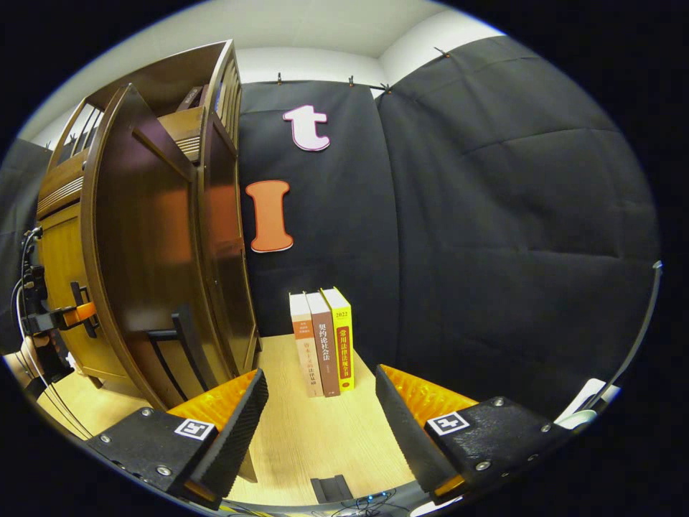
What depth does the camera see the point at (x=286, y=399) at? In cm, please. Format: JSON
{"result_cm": 51.4}
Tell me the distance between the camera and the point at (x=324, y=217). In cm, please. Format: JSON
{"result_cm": 101.2}
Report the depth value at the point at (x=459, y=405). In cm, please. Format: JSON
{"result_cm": 8.1}
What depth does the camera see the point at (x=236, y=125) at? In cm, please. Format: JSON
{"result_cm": 67.0}
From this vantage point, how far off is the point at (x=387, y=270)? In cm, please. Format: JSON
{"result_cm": 111.7}
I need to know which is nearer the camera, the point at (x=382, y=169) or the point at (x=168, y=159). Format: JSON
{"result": "point at (x=168, y=159)"}
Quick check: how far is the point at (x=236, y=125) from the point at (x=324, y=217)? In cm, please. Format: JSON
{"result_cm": 59.3}
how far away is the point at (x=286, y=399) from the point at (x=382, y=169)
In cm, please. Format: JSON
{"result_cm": 114.8}
